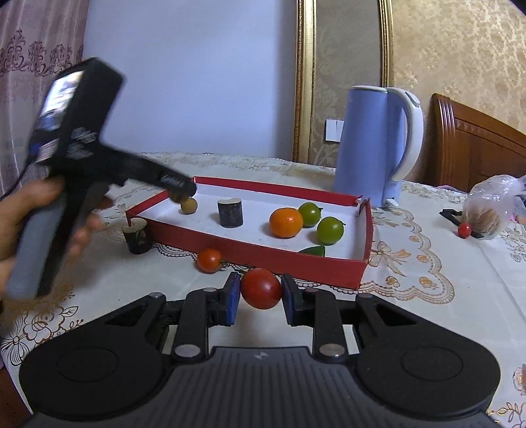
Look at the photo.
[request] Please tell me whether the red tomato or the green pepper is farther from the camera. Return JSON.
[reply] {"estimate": "green pepper"}
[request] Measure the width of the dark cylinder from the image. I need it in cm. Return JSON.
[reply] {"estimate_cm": 3.3}
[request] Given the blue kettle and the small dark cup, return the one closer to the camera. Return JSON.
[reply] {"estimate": "small dark cup"}
